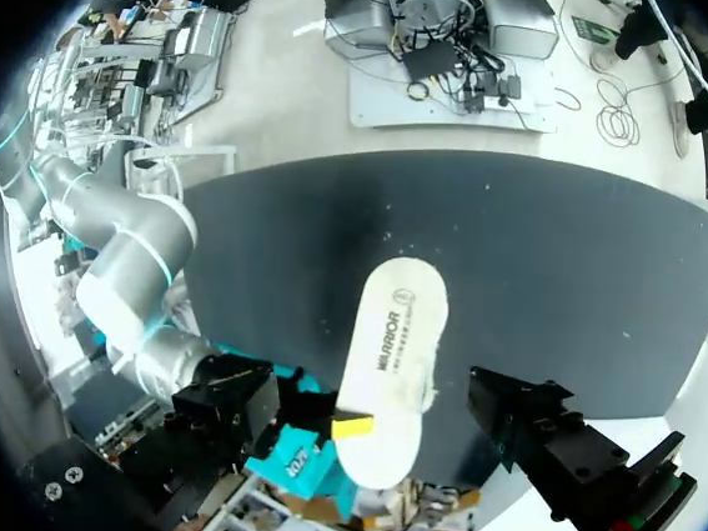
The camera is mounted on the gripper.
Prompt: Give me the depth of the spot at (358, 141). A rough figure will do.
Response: About 103 cm.

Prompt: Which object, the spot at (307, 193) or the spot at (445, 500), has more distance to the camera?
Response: The spot at (445, 500).

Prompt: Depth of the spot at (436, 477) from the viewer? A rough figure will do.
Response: About 45 cm.

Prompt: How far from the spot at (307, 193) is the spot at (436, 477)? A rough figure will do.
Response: About 65 cm.

